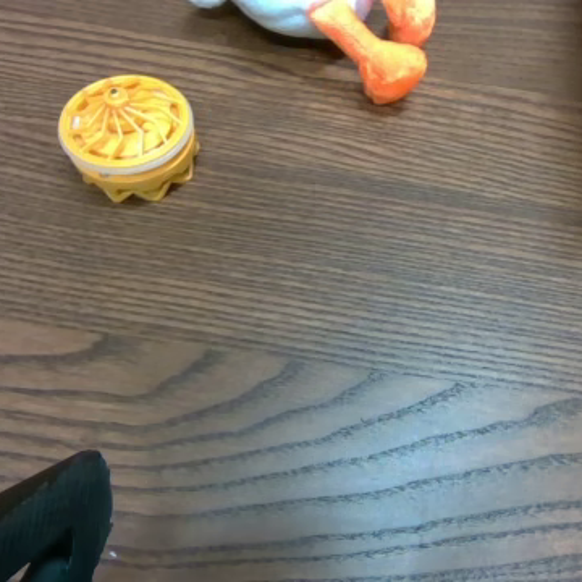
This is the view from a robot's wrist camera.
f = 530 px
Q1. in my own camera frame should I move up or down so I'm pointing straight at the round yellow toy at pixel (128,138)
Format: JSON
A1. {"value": "up"}

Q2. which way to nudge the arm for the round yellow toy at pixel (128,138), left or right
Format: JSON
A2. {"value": "left"}

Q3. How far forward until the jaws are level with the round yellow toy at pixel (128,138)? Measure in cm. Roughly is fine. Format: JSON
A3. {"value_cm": 14}

